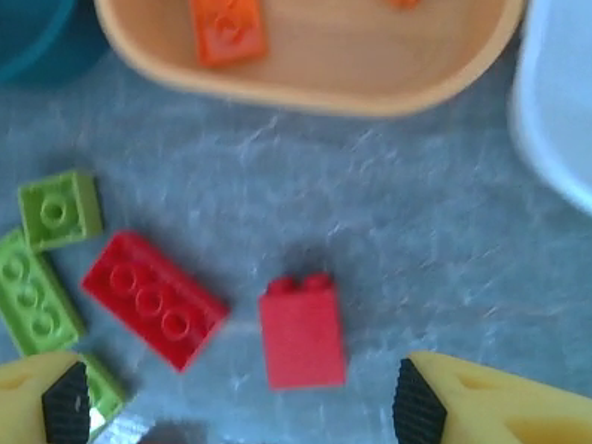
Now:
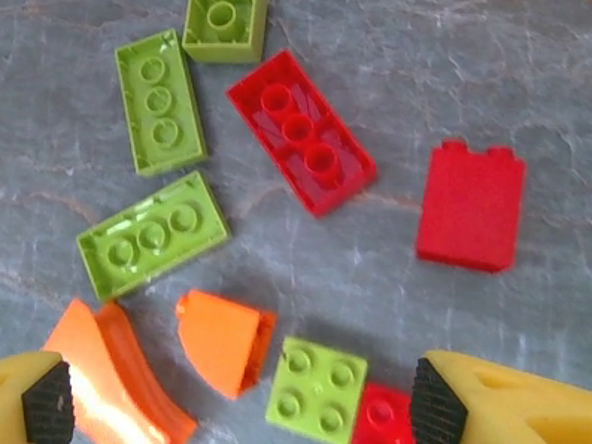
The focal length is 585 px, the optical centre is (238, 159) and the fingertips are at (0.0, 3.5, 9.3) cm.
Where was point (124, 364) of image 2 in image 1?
out of view
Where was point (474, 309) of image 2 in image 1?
[340, 400]
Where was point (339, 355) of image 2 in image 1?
out of view
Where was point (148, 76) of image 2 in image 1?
[10, 276]
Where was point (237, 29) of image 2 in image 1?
[70, 220]
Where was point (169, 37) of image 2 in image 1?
[17, 235]
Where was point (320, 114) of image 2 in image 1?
[164, 281]
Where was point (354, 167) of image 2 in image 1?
[208, 314]
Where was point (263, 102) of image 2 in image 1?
[113, 284]
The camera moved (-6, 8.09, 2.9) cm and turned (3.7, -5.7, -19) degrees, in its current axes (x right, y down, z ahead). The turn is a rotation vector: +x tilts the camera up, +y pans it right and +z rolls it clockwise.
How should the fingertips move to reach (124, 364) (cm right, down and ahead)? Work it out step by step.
In image 1: out of view, so can't triangulate
Estimated depth: about 23.1 cm
Right of the camera = (x - centre x) * depth / focal length = (124 - 238) * 23.1 / 585 = -4.5 cm
Down from the camera = (y - centre y) * depth / focal length = (364 - 159) * 23.1 / 585 = 8.1 cm
From the fingertips = (right, down, depth) - fingertips = (-4.5, 8.1, 23.1) - (0.0, 3.5, 9.3) = (-4.5, 4.6, 13.8) cm
Is that point where the fingertips would close? no
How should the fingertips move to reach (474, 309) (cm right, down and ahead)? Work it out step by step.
In image 1: (340, 400)
Lens distortion: small
Corrected for the turn = (340, 400) rotated by (-3.7, 5.7, 19) degrees = (309, 480)
Parallax in y = 480 - 309 = 171 px
Pixels from centre = 480 - 159 = 321 px
Depth = (focal length * move down - pixels from centre * move ahead) / parallax = (585 * 8.09 - 321 * 2.9) / 171 = (4732.65 - 930.9) / 171 = 3801.75 / 171 = 22.2 cm
Right of the camera = (x - centre x) * depth / focal length = (474 - 238) * 22.2 / 585 = 9.0 cm
Down from the camera = (y - centre y) * depth / focal length = (309 - 159) * 22.2 / 585 = 5.7 cm
From the fingertips = (right, down, depth) - fingertips = (9.0, 5.7, 22.2) - (0.0, 3.5, 9.3) = (9.0, 2.2, 12.9) cm
Is that point where the fingertips would close? no
